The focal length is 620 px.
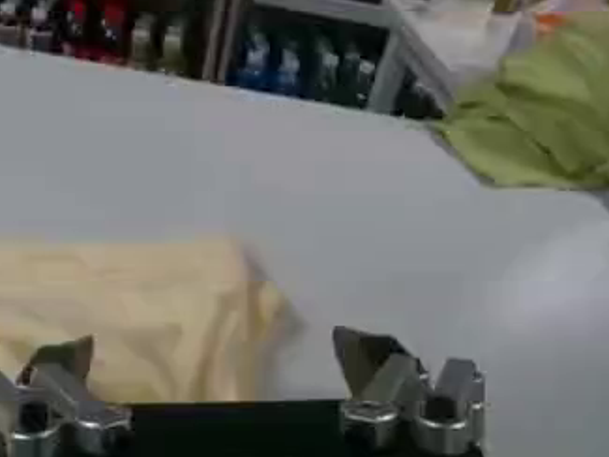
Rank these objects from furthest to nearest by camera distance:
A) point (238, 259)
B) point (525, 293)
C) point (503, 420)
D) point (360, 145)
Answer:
point (360, 145)
point (525, 293)
point (238, 259)
point (503, 420)

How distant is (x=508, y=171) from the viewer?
589mm

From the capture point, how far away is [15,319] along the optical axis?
0.287 m

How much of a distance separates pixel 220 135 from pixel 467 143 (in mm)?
246

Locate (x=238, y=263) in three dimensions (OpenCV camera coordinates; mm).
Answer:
(-41, 21, 374)

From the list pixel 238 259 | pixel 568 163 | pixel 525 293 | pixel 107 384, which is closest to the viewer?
pixel 107 384

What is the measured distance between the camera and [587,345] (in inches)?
16.02

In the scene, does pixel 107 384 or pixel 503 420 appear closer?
pixel 107 384

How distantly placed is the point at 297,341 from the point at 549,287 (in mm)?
207

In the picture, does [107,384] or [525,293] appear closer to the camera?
[107,384]

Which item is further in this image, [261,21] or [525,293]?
[261,21]

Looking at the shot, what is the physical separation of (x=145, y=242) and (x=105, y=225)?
2.8 cm

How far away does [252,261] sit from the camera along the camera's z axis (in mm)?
381

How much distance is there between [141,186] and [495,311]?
0.242 m

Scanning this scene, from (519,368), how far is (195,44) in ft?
3.680

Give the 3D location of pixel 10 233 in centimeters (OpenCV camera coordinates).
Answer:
(-17.1, 0.3, 33.9)

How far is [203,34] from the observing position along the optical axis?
1257mm

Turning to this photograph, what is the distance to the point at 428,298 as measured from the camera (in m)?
0.402

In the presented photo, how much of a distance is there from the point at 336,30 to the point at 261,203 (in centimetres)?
115.3

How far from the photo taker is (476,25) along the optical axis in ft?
3.453

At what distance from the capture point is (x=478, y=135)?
63.7cm

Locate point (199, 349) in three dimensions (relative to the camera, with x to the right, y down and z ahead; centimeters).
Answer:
(-5.3, 6.1, 30.9)

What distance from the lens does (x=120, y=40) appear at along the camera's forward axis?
50.42 inches
